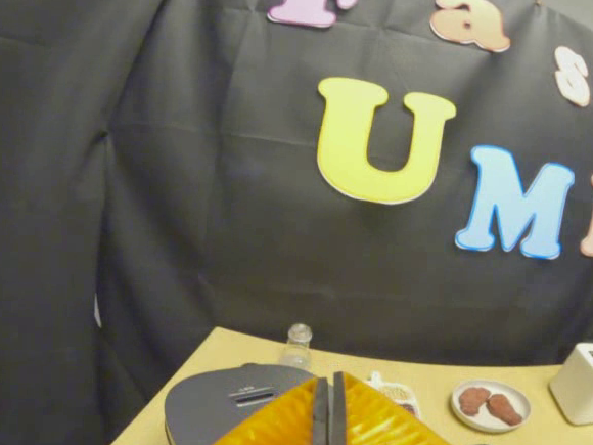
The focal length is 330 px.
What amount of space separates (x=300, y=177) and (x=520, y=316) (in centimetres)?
85.6

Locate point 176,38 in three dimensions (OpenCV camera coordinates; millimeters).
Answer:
(-358, -584, 743)

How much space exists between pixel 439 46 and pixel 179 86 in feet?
2.400

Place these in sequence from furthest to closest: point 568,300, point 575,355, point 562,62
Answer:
point 568,300, point 562,62, point 575,355

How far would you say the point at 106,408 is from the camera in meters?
0.774

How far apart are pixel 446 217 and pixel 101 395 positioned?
1225 mm

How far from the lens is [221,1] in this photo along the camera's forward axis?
74.7 cm

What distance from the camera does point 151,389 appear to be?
3.057 feet

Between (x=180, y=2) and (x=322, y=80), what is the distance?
0.542 metres

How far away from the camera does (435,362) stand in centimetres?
88.5

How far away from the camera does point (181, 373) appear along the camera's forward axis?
0.648m

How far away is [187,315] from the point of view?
886 millimetres

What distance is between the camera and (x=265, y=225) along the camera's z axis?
2.804 feet

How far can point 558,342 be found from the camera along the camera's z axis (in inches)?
32.76

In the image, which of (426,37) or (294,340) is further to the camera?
(426,37)

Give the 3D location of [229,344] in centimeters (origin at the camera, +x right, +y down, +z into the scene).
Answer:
(-18.7, 37.0, 81.3)

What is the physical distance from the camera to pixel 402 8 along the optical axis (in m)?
0.719

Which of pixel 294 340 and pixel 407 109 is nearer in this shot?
pixel 294 340

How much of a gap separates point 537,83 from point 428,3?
434 mm

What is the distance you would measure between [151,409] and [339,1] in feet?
4.069

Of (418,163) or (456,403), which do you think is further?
(418,163)

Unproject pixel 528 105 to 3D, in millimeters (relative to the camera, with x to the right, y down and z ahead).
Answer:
(673, -394, 725)

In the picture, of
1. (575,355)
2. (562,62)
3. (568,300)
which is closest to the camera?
(575,355)
